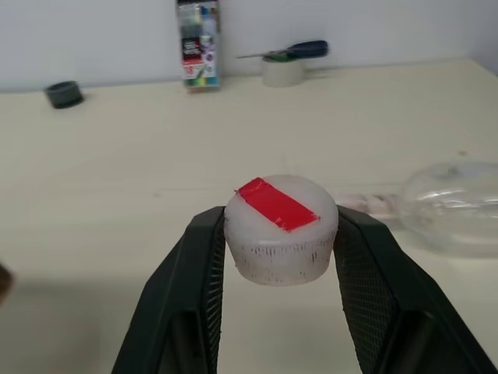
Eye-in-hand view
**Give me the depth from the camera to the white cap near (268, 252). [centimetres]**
8.2

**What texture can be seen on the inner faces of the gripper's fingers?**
They have a series of fine ridges.

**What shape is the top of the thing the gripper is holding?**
Its top is round and slightly domed.

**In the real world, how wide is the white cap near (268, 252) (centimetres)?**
3.2

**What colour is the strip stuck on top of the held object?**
The strip is red.

